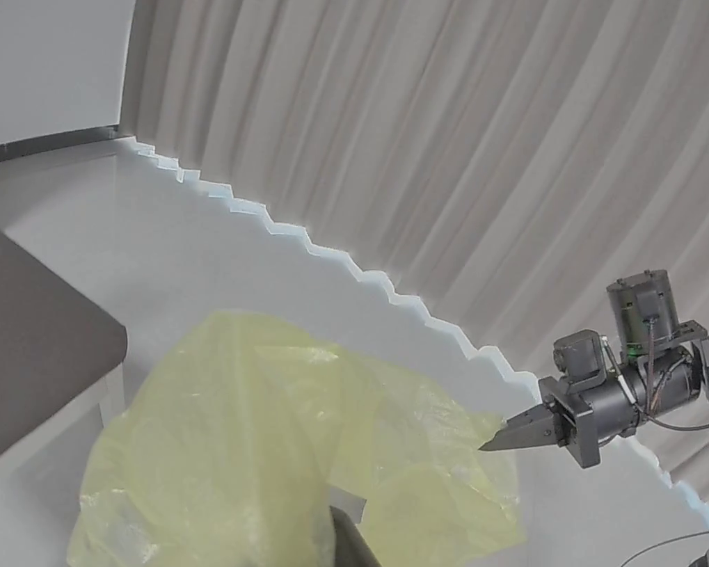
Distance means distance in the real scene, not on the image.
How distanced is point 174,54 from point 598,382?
198.4cm

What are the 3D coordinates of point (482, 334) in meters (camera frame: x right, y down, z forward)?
(0.523, 0.200, 1.436)

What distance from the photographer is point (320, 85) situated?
130.8 centimetres

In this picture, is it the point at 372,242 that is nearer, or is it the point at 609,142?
the point at 609,142

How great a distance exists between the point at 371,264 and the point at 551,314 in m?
0.739

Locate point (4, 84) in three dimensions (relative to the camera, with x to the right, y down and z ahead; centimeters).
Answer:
(-148.8, -95.1, 103.8)

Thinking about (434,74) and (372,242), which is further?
(372,242)

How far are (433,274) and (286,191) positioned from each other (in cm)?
70.9

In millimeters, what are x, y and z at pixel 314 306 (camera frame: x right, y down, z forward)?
(-140, 79, 1250)

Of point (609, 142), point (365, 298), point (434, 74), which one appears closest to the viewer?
point (609, 142)

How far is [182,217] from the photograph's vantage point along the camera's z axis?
139.8 centimetres

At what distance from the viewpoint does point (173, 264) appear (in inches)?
44.35

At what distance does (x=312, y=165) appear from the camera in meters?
1.486

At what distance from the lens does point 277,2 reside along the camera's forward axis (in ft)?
4.203

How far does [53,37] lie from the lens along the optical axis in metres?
1.143

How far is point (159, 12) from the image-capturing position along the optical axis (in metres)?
1.407

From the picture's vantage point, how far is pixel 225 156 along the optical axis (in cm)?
161.1

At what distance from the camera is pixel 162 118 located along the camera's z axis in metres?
1.621

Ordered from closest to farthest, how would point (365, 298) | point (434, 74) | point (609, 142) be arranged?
point (609, 142) → point (434, 74) → point (365, 298)

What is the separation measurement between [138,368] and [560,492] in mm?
1336

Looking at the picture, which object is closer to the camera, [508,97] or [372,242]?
[508,97]

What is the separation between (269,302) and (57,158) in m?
1.422

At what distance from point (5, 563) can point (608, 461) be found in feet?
6.286
